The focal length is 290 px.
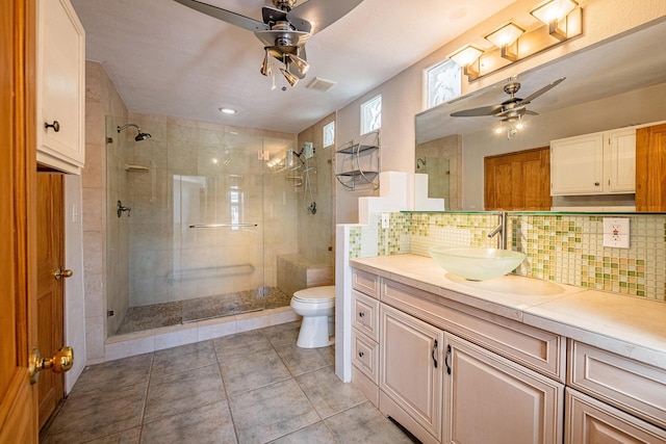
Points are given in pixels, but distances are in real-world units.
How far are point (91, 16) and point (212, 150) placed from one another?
6.43 ft

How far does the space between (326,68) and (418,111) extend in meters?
0.82

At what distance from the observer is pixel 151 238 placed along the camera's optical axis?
3469mm

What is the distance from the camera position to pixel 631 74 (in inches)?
48.3

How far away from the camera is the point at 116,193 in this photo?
9.18 ft

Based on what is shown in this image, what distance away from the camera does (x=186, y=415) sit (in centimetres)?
176

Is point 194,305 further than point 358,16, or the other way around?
point 194,305

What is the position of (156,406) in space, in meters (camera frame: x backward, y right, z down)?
(-1.84, -1.14, 1.19)

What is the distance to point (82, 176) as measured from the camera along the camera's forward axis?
2.28 meters

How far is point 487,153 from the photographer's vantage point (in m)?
1.76

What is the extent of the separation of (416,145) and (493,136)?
1.93 feet

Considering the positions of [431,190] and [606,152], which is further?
[431,190]

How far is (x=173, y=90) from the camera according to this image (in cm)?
275

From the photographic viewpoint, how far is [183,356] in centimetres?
247

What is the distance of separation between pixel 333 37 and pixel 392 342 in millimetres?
1969

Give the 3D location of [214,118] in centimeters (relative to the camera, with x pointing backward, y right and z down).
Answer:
(-356, -147, -130)

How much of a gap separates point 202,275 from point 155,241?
687mm

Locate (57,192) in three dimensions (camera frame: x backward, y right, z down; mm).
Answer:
(-1950, -1877, -199)

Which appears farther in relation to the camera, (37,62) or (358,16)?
(358,16)

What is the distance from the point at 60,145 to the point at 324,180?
287 cm

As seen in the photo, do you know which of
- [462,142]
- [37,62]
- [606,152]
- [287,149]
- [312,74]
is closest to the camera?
[37,62]

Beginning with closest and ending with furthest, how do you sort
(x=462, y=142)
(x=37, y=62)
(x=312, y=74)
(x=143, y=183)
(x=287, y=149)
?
(x=37, y=62) < (x=462, y=142) < (x=312, y=74) < (x=143, y=183) < (x=287, y=149)

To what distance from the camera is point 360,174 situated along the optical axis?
2.87 metres
